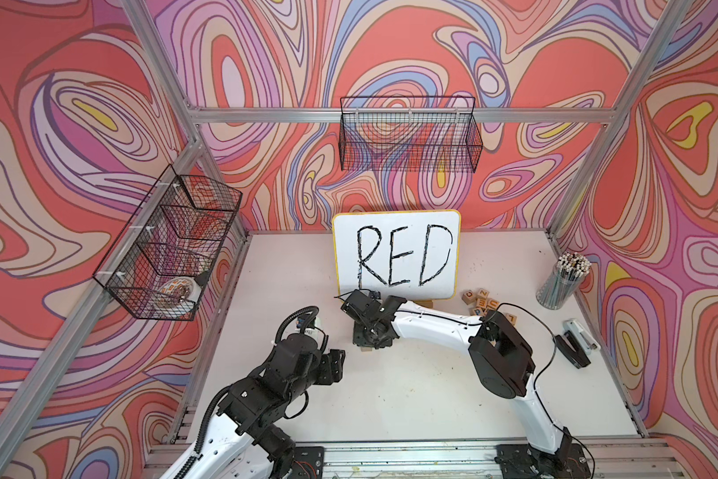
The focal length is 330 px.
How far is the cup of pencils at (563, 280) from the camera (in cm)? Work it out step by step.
Physical span ~ 19.6 cm
Edge pixels: (545, 307), (581, 253)
Span in the image = sqrt((581 - 545)**2 + (307 - 253)**2) = 65 px
Depth = focal length * physical span / span in the image = 330 * 19.6 / 65 = 99.5 cm
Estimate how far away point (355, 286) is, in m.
0.943
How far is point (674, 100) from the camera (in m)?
0.749
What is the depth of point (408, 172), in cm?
108.9
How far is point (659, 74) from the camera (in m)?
0.793
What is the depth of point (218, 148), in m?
0.999
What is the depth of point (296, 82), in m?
0.867
